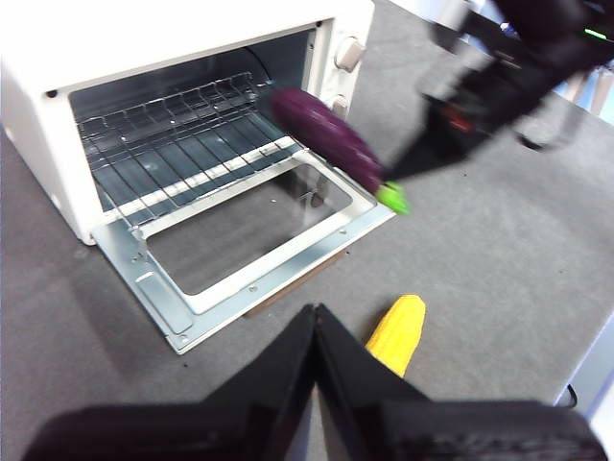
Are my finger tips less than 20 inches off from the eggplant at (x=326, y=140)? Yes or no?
yes
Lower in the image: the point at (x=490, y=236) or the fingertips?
the fingertips
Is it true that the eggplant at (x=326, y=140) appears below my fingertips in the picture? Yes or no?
no
